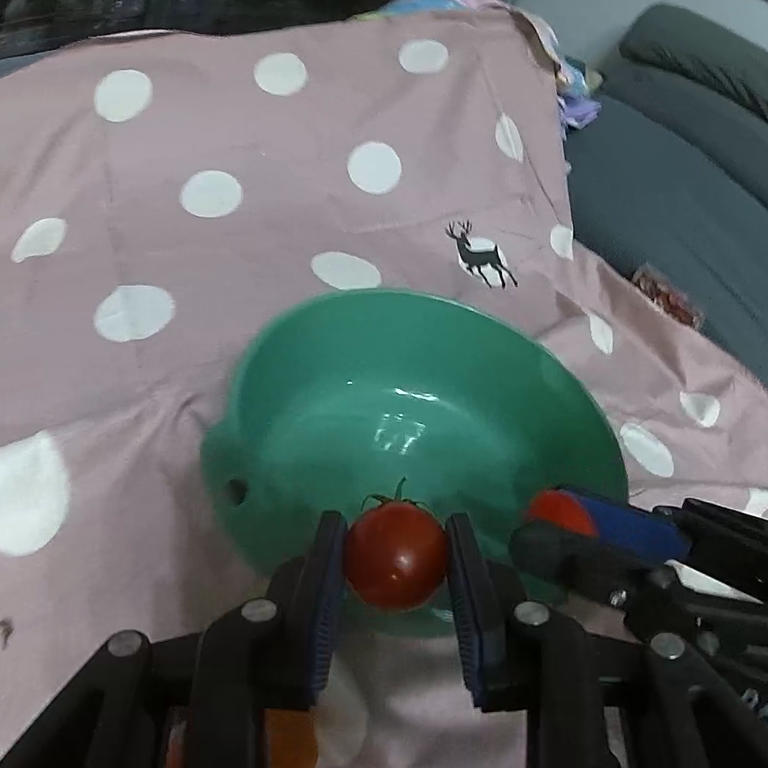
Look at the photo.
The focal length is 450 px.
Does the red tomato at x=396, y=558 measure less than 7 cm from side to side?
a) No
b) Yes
b
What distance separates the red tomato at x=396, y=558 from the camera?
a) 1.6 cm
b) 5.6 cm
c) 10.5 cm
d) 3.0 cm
c
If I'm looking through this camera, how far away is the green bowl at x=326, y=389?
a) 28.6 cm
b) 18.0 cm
a
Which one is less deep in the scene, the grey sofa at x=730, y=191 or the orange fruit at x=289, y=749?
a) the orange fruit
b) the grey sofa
a
